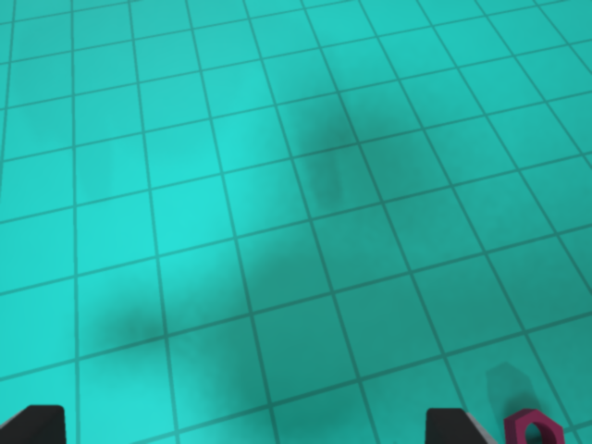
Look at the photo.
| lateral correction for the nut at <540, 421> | right |
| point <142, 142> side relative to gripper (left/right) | left |
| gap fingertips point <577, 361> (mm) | 134 |
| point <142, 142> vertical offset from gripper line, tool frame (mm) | up: 82 |
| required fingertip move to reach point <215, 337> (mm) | left: 20, then up: 0, then forward: 59 |
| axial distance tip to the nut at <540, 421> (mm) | 36 |
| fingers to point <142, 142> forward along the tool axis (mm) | 108 |
